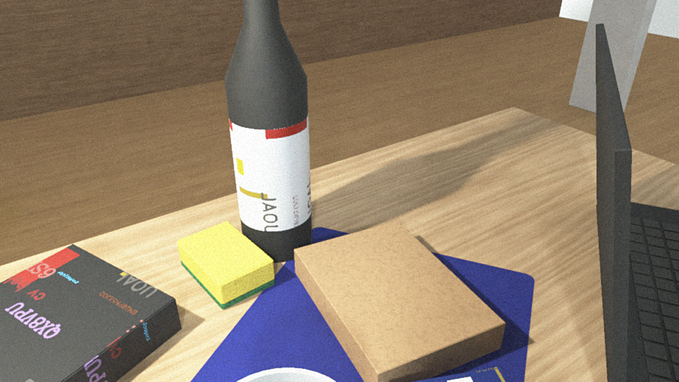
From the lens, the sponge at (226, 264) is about 47.7 centimeters away.
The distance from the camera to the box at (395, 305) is 42.9 centimeters.
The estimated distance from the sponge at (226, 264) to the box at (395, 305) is 16.5 centimeters.
